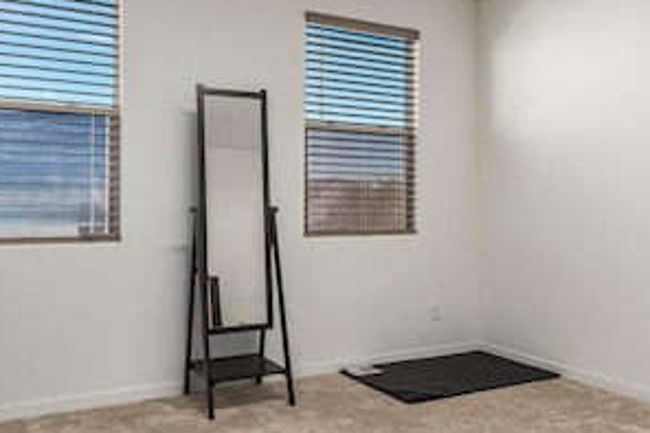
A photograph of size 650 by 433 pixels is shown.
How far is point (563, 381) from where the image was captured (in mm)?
4128

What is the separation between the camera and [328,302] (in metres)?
4.51

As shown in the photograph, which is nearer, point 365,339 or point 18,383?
point 18,383

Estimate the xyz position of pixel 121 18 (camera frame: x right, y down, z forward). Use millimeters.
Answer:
(-1142, -1134, 3914)

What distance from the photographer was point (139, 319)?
395 centimetres

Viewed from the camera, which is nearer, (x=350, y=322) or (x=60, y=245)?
(x=60, y=245)

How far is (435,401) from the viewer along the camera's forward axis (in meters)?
3.80

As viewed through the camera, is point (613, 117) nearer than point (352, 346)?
Yes

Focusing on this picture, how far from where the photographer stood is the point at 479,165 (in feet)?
16.5

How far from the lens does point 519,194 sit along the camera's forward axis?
4620 millimetres

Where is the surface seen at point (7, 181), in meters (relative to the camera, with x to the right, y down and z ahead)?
(-1.68, -0.19, 3.74)

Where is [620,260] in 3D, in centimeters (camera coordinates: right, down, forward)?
(178, 26, 381)

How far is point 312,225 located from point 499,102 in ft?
5.49

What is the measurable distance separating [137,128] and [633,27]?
2.95m

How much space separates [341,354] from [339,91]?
1.82m

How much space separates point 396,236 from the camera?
475cm

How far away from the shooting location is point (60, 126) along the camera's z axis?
3839mm

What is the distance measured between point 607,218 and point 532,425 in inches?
54.2

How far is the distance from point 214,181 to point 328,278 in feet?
3.43

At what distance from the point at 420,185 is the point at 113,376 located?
2421 millimetres

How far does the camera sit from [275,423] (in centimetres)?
350
